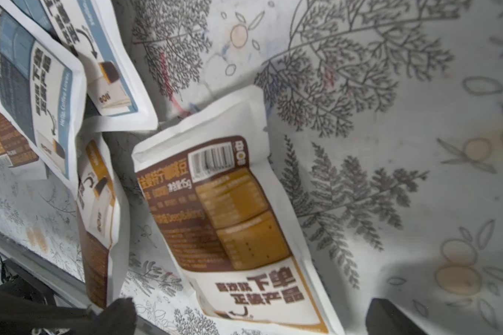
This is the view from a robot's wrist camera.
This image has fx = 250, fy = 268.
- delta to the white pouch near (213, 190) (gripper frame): left by 0.016 metres; up by 0.035 metres; forward by 0.025 metres
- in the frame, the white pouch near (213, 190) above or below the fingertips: above
